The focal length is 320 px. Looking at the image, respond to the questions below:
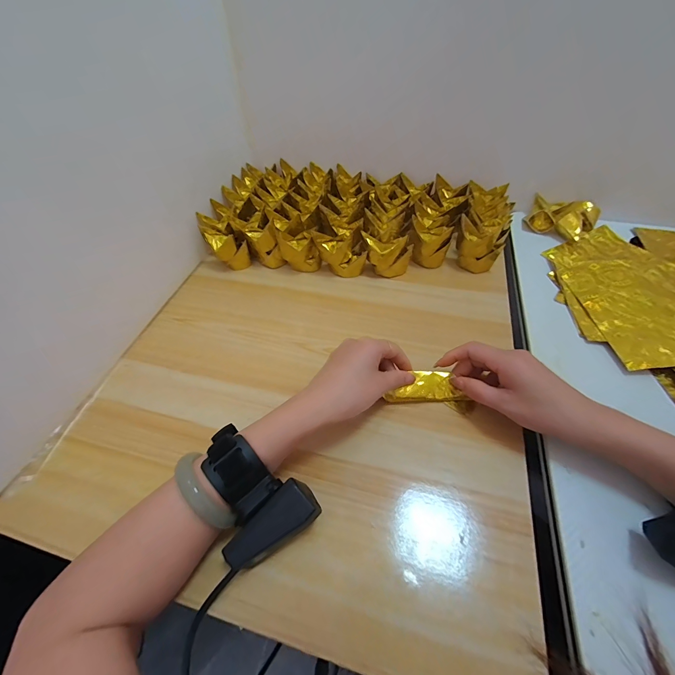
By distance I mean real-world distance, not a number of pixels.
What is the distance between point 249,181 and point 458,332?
454mm

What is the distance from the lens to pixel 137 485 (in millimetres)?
288

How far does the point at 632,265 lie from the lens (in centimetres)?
41.5

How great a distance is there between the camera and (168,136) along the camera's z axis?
0.48m

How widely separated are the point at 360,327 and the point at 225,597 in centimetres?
29.0

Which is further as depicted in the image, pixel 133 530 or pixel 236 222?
pixel 236 222

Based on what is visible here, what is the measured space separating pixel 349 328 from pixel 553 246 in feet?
1.15

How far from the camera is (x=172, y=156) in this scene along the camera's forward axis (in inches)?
19.17

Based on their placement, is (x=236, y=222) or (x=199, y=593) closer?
(x=199, y=593)

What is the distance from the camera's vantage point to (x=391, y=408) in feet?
1.07

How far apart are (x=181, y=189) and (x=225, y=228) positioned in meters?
0.11

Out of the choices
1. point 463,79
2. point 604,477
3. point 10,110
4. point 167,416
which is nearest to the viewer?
point 604,477

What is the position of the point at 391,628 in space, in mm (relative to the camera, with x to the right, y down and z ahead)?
(38, 204, 221)

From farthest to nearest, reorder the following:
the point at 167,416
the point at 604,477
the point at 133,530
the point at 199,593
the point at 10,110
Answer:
the point at 10,110, the point at 167,416, the point at 604,477, the point at 199,593, the point at 133,530

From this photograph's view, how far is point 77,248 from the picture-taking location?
1.324 feet

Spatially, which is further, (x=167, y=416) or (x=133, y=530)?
(x=167, y=416)

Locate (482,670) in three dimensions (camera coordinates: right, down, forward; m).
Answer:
(0.095, 0.218, 0.206)

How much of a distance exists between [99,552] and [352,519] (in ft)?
0.58

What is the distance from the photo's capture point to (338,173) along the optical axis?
55.8cm

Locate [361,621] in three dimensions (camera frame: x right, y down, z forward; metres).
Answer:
(0.017, 0.201, 0.224)

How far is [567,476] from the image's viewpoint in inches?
10.66

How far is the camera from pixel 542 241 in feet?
1.61

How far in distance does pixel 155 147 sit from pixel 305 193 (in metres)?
0.23
